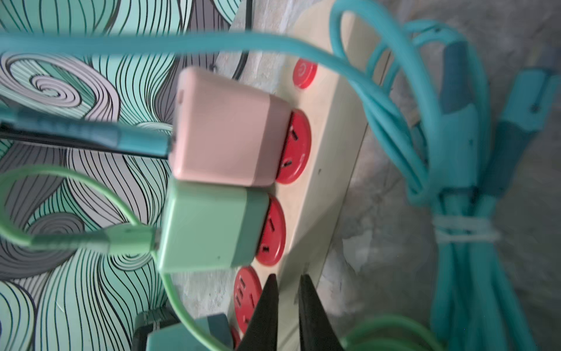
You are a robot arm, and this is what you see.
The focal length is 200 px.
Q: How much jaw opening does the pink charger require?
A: Roughly 46 mm.
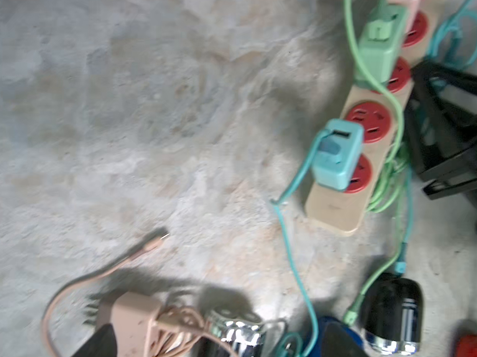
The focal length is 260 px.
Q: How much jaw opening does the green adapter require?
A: Roughly 32 mm.
